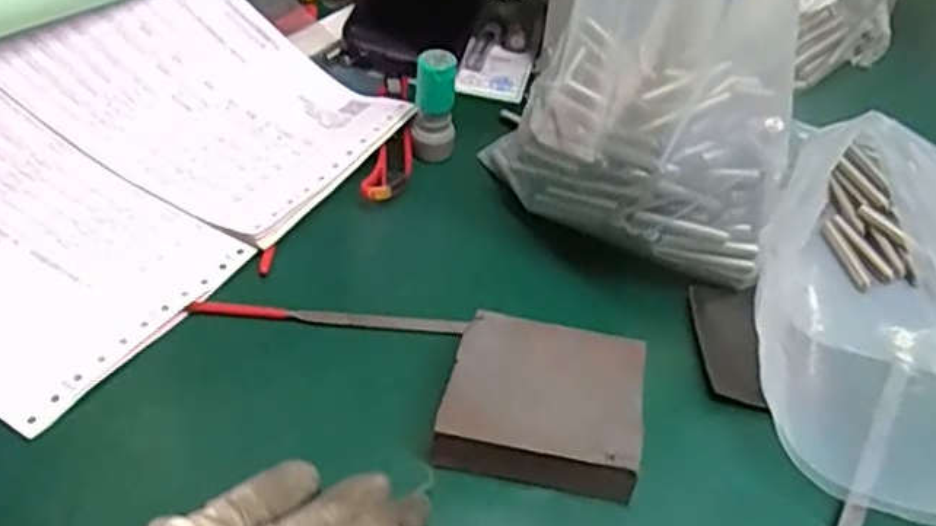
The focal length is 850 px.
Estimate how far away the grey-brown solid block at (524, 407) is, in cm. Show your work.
Opposite edges: (445, 387), (644, 426)
Physical size ≈ 8.5 cm
Size in the image = √((644 - 445)² + (426 - 387)²) = 203 px
Distance from the camera = focal length × physical size / size in the image = 850 × 8.5 / 203 = 35.6 cm
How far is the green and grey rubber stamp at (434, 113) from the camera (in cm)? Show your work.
Opposite edges: (436, 49), (431, 163)
Physical size ≈ 6.3 cm
Size in the image = √((436 - 431)² + (163 - 49)²) = 114 px
Distance from the camera = focal length × physical size / size in the image = 850 × 6.3 / 114 = 47.0 cm
